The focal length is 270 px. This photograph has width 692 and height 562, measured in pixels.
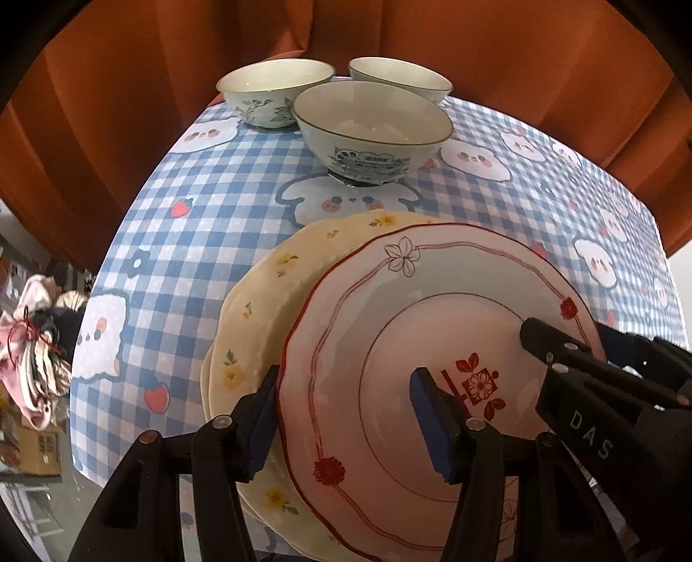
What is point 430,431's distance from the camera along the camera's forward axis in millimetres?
85

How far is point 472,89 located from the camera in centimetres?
32.7

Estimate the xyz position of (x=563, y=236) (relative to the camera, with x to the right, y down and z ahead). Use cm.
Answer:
(25.9, -8.0, 23.8)

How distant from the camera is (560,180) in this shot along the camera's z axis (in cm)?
29.6

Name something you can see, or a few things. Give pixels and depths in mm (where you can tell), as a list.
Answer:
- yellow flowered plate [268, 294]: 130 mm
- orange curtain [130, 87]

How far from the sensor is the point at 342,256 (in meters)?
0.141

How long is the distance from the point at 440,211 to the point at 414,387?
171mm

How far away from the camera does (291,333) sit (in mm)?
111

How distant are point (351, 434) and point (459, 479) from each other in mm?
57

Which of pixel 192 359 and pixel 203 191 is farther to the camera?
pixel 203 191

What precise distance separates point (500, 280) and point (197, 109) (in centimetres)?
51.1

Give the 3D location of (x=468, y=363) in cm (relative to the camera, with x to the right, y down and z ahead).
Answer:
(6.4, 3.3, 13.0)

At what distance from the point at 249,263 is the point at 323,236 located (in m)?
0.068

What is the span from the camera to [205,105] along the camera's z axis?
0.318m

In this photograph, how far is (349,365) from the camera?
0.121 meters

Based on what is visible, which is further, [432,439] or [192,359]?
[192,359]

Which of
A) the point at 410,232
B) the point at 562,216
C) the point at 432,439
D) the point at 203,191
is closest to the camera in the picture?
the point at 432,439

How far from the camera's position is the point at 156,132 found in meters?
0.328
